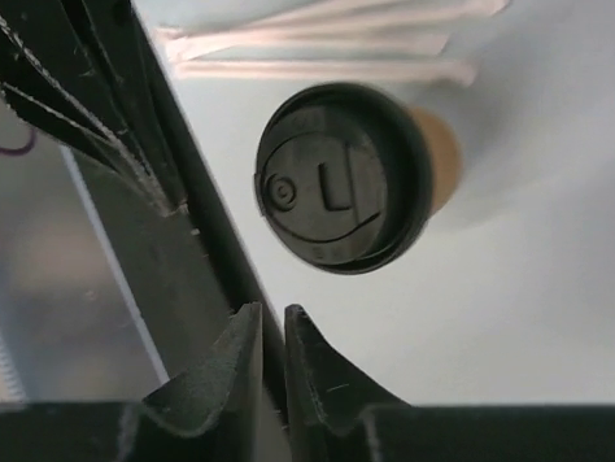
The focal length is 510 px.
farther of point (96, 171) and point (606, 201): Point (96, 171).
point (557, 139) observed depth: 269 mm.
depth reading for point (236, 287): 418 mm.
